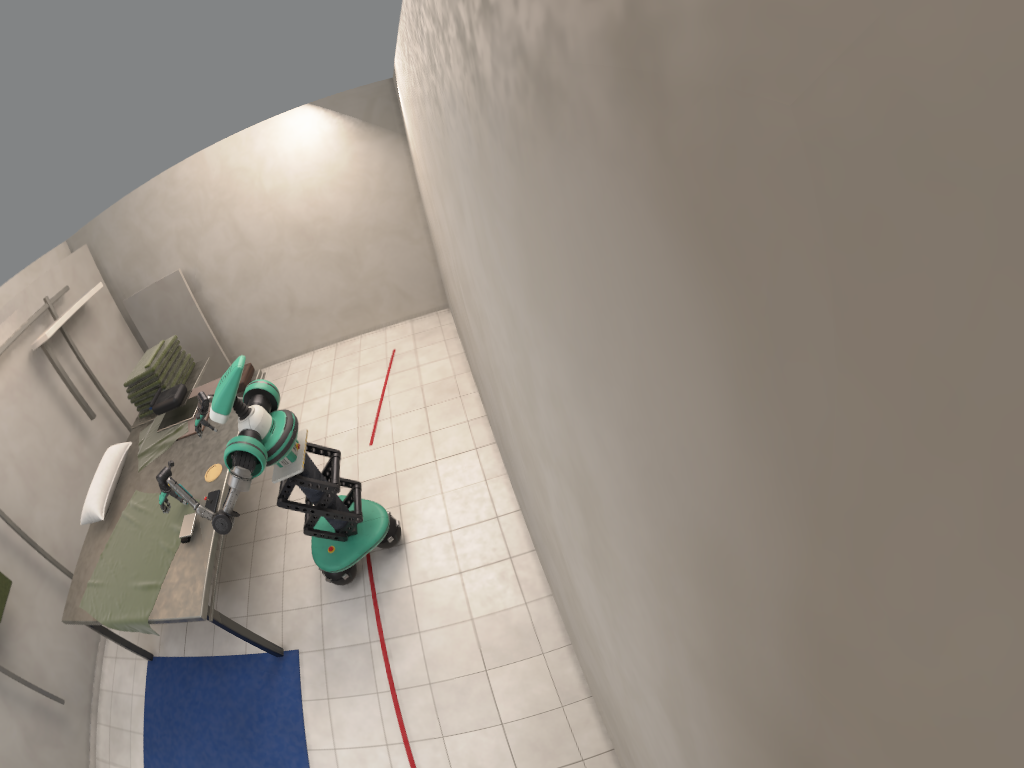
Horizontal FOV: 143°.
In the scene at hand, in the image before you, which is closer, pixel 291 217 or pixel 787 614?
pixel 787 614

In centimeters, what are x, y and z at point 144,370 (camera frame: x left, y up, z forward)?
(292.0, 10.7, 235.0)

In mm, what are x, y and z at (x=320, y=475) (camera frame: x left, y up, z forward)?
(991, -473, 1937)

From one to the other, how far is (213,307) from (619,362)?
4778 mm

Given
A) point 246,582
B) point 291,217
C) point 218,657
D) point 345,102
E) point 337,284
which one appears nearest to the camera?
point 218,657

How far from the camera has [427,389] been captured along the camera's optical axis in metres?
3.47

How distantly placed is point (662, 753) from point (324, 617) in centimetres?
217.4

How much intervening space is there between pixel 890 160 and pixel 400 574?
2.55 meters

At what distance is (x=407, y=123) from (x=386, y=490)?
2.59 meters

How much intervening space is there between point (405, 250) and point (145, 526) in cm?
339.8

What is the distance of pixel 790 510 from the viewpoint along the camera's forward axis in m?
0.15

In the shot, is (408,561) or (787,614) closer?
(787,614)

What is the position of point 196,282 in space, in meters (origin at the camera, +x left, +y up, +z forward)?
(3.362, 1.082, 3.395)

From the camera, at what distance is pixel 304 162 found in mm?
3133

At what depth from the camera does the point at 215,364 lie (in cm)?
378.8

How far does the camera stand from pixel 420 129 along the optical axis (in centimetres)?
149.3

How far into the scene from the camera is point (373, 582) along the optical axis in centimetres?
215.4

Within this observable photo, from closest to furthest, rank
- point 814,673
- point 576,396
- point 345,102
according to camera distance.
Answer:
point 814,673
point 576,396
point 345,102

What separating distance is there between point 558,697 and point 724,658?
6.050 feet

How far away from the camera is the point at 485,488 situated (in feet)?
8.54

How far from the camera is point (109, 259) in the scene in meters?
2.80

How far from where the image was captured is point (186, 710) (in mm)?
1403

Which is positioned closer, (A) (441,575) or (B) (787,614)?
(B) (787,614)
